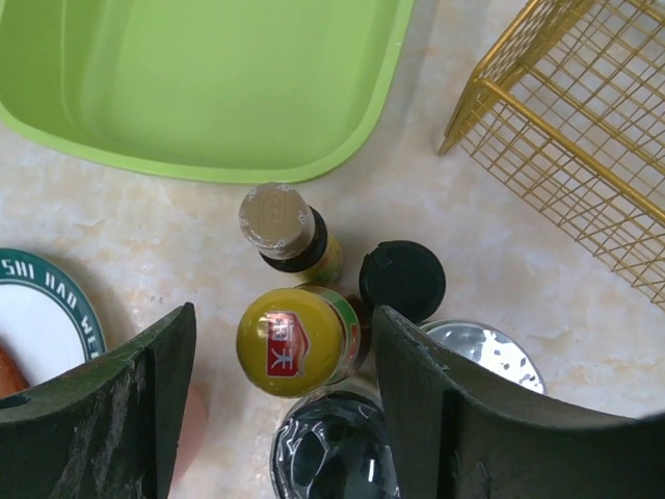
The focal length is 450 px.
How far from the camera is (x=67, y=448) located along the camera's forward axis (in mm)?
59

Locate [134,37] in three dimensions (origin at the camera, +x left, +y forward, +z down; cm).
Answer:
(16.8, 36.6, -17.9)

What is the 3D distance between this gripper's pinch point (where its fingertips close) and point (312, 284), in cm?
12.4

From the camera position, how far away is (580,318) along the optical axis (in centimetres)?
31.3

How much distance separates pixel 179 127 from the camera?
35.1cm

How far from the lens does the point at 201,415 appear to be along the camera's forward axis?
0.31 metres

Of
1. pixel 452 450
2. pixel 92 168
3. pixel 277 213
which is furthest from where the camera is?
pixel 92 168

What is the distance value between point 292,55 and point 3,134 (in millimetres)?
258

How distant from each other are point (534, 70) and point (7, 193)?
1.397ft

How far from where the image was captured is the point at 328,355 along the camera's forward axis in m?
0.13

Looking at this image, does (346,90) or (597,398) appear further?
(346,90)

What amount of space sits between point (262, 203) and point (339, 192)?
0.16 meters

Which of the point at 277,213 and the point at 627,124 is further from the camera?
the point at 627,124

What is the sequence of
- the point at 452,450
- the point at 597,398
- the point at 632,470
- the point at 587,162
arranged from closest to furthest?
the point at 632,470
the point at 452,450
the point at 587,162
the point at 597,398

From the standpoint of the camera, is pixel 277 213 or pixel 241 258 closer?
pixel 277 213

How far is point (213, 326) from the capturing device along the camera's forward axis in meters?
0.33

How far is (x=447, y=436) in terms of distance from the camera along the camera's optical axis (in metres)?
0.08

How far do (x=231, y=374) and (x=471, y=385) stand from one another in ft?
0.86

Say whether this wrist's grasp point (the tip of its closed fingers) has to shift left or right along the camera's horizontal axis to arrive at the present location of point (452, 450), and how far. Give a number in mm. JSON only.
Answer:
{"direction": "right", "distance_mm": 37}

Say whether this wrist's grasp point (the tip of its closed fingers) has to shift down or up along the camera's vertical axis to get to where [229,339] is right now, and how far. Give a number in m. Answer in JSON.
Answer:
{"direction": "down", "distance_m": 0.045}

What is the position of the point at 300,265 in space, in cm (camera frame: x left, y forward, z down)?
(1.6, 22.1, 0.8)

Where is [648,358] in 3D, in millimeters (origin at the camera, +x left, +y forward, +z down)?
(-205, 306, 71)

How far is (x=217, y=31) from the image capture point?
1.187 ft

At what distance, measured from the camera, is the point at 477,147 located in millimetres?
326

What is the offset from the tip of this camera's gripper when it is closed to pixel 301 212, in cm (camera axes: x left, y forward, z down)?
(-0.4, 3.1, -3.6)

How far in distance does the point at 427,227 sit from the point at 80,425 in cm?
28.8

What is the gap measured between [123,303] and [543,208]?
315 millimetres
